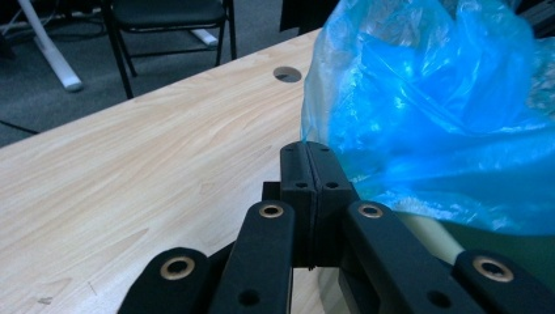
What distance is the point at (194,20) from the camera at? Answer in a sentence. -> The point at (194,20) sits 98.0 cm from the camera.
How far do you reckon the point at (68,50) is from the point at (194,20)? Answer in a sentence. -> The point at (194,20) lies at a distance from the point at (68,50) of about 97.5 cm.
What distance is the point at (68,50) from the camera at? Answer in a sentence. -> In this image, the depth of the point at (68,50) is roughly 149.7 cm.
